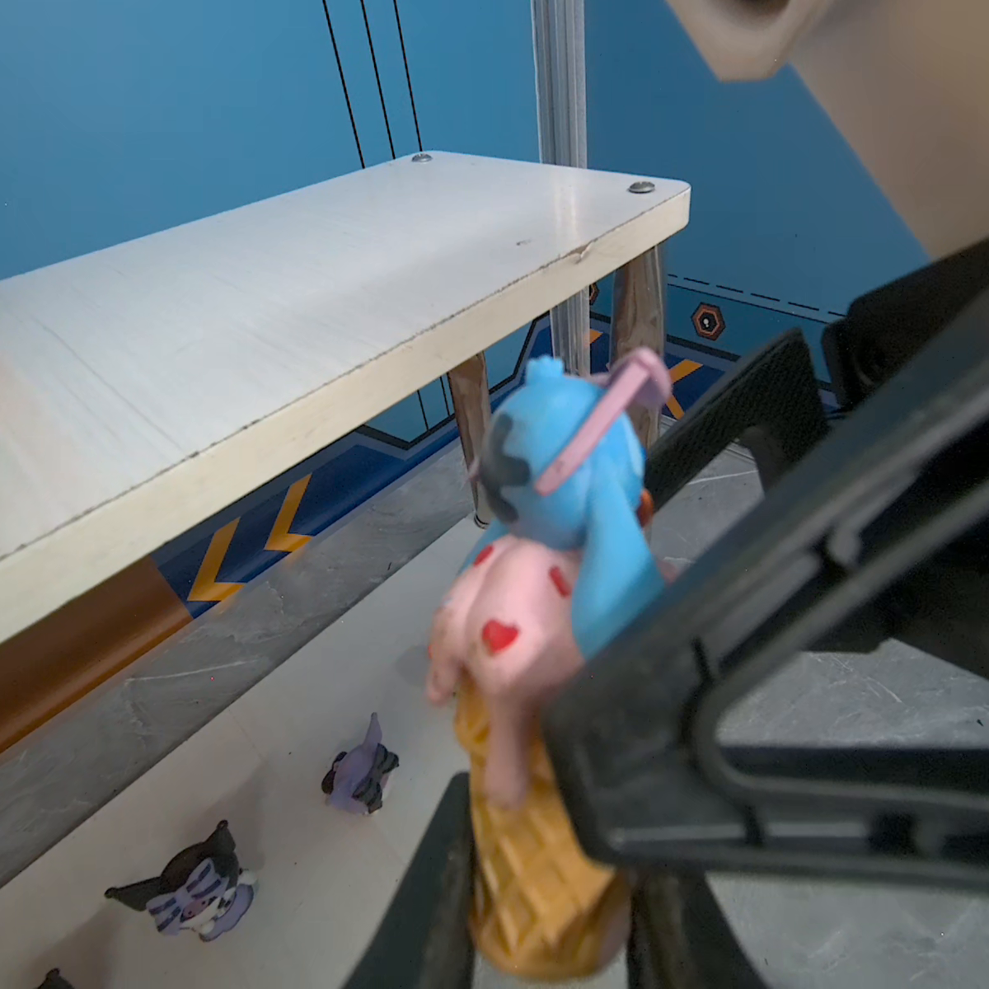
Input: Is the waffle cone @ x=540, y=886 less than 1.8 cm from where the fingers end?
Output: No
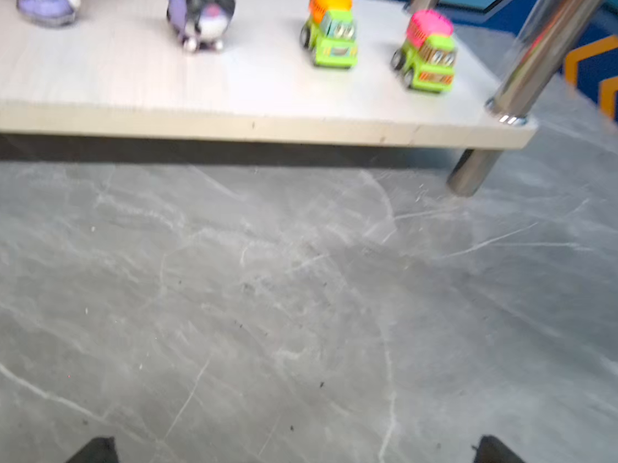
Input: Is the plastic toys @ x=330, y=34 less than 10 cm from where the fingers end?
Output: No
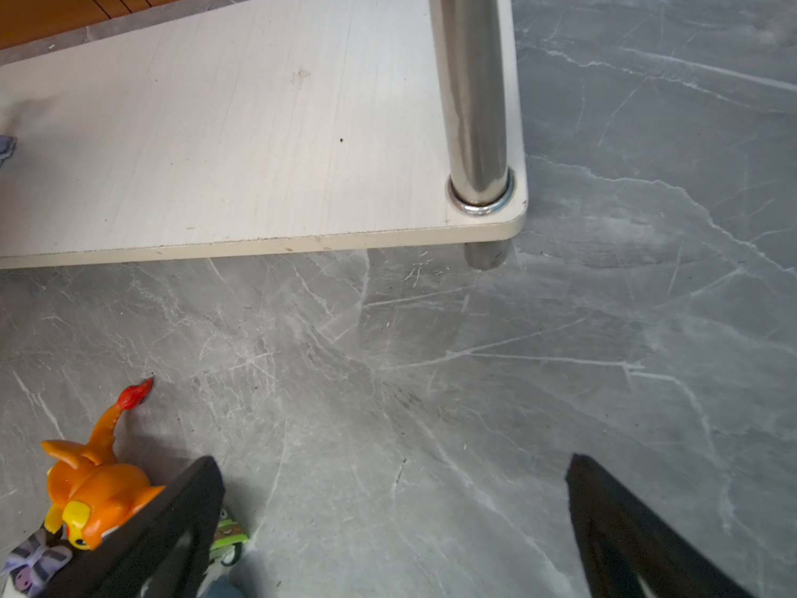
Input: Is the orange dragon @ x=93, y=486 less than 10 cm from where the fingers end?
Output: No
